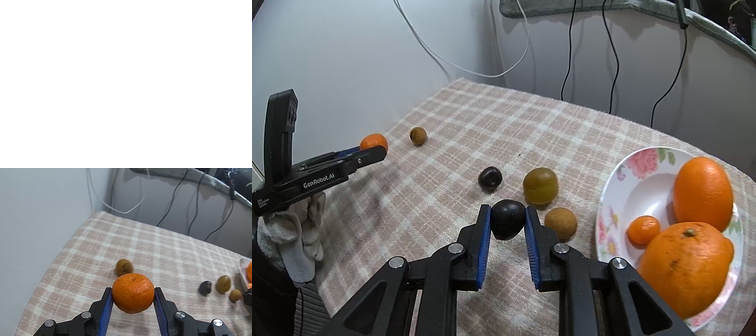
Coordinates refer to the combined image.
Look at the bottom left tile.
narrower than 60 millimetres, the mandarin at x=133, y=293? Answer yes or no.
yes
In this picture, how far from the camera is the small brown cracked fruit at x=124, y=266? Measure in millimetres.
roughly 183 millimetres
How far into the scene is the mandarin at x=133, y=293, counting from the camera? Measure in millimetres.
roughly 101 millimetres
